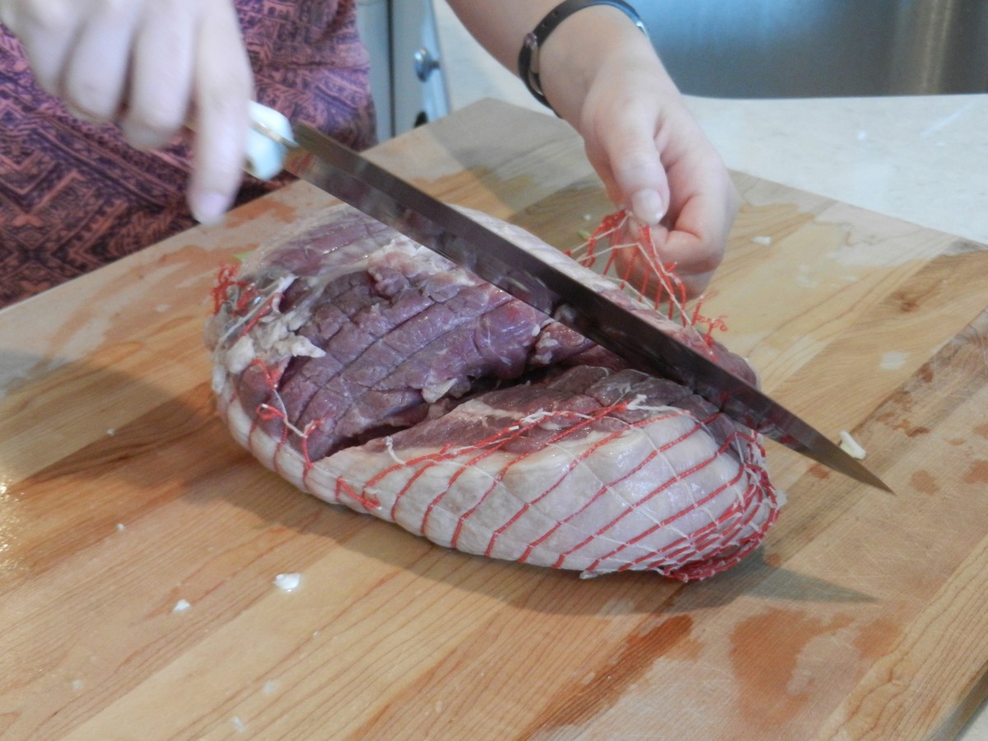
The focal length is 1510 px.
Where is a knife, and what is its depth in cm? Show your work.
Pixel: (528, 277)
Edges: (251, 114), (888, 489)
Apparent size = √((888 - 251)² + (489 - 114)²) = 739 px
Physical size ≈ 31.5 cm
Depth = focal length × physical size / apparent size = 1510 × 31.5 / 739 = 64.4 cm
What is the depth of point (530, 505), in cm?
63.4
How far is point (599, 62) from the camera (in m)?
0.812
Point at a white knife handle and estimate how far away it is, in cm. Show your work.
Pixel: (267, 142)
Edges: (265, 179), (268, 108)
Apparent size = √((268 - 265)² + (179 - 108)²) = 71 px
Physical size ≈ 2.9 cm
Depth = focal length × physical size / apparent size = 1510 × 2.9 / 71 = 61.7 cm
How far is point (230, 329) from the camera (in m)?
0.715
